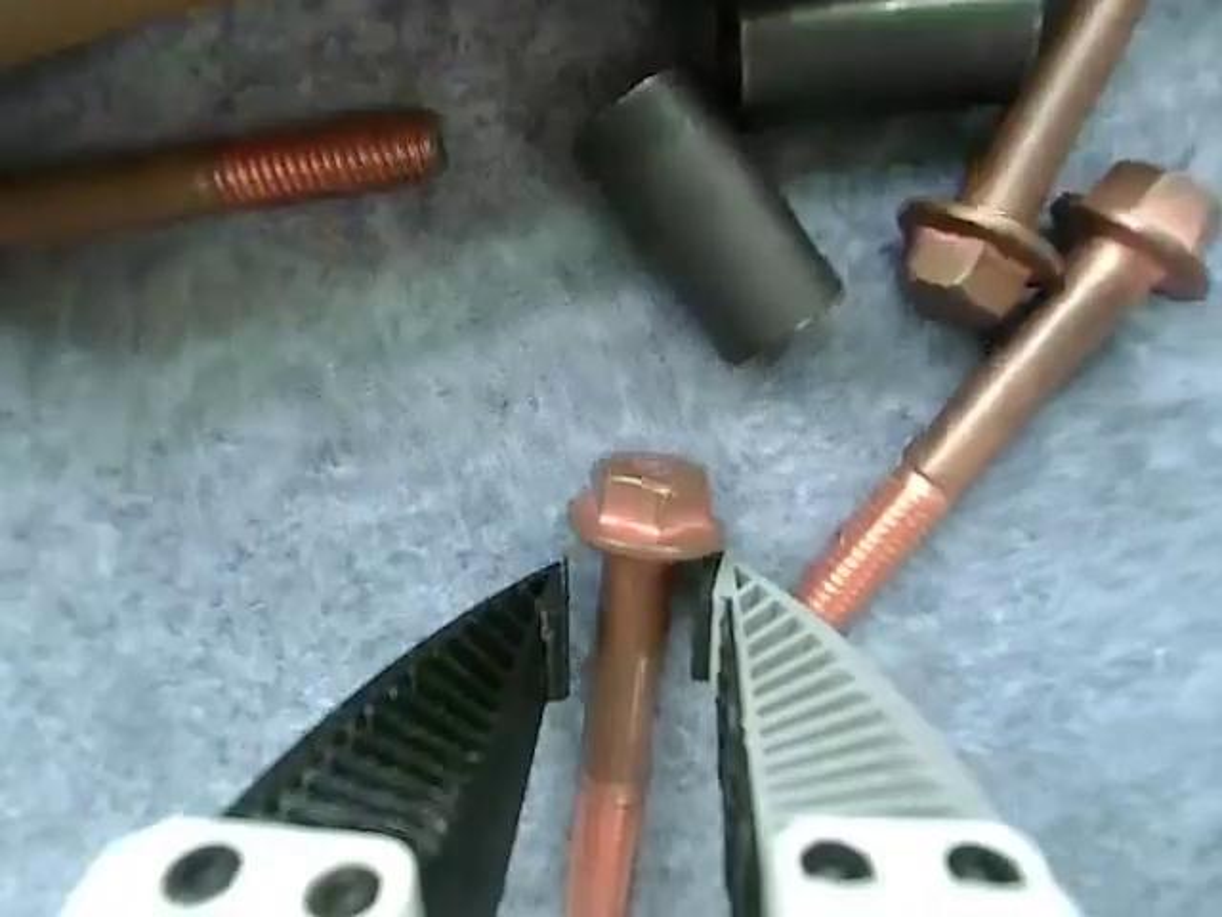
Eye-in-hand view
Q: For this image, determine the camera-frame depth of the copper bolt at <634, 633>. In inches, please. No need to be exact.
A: about 4 inches
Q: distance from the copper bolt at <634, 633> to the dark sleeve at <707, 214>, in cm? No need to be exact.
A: about 5 centimeters
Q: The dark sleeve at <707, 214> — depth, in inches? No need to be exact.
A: about 4 inches
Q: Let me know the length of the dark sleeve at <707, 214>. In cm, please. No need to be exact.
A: about 3 centimeters
